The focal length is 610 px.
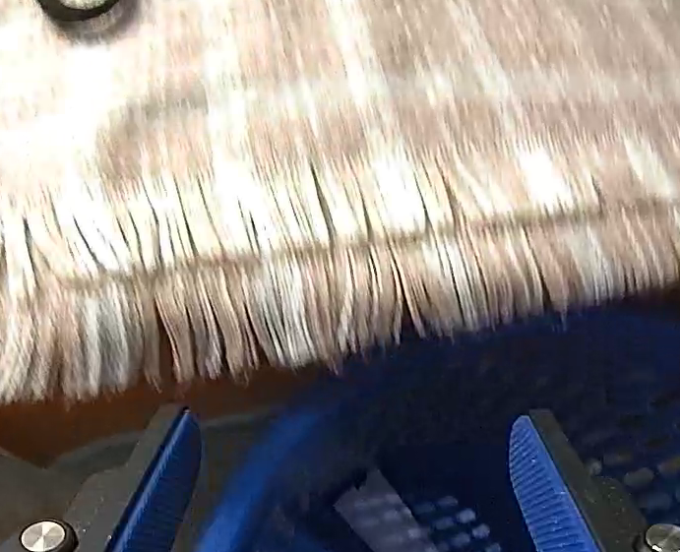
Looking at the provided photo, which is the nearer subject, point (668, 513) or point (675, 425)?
point (675, 425)

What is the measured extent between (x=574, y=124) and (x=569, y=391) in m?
0.138

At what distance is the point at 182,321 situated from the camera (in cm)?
13.1

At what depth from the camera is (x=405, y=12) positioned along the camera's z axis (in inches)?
6.86

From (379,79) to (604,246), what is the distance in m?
0.076

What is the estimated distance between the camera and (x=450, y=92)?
16.3cm

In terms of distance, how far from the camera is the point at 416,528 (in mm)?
379

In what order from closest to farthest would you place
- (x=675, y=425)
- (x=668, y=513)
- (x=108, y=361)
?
(x=108, y=361)
(x=675, y=425)
(x=668, y=513)

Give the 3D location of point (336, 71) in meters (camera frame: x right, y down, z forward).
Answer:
(-0.001, -0.056, 0.160)

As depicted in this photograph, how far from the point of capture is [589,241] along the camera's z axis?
0.490 ft

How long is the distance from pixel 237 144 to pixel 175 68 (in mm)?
31

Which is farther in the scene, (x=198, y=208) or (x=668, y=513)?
(x=668, y=513)

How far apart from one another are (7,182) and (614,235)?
15.9 centimetres

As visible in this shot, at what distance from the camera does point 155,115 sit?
0.148 m

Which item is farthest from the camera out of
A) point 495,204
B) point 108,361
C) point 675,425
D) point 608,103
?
point 675,425

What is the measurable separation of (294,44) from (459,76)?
48 mm

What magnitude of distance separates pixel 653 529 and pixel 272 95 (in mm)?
133

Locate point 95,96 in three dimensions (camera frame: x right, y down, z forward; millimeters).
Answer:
(-65, -48, 148)

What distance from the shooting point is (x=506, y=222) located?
14.7cm

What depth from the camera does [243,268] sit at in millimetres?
135

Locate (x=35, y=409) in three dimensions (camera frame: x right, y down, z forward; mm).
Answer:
(-70, 31, 125)

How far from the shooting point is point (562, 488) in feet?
0.287

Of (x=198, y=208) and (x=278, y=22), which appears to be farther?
(x=278, y=22)
